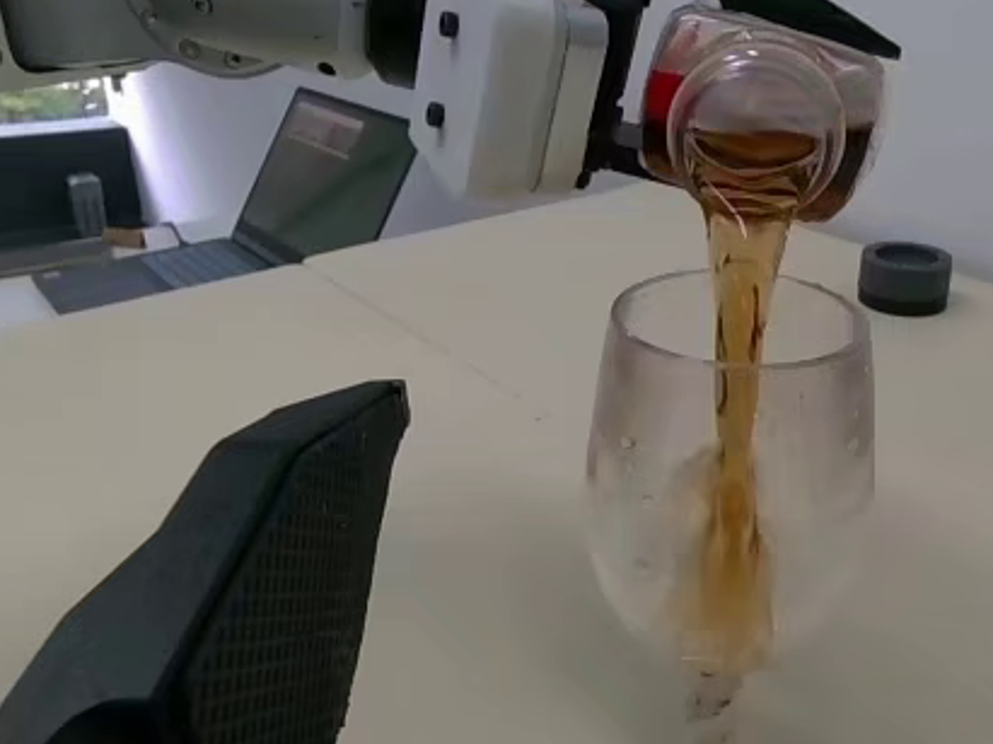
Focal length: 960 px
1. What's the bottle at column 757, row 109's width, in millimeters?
I'd put it at 52 mm.
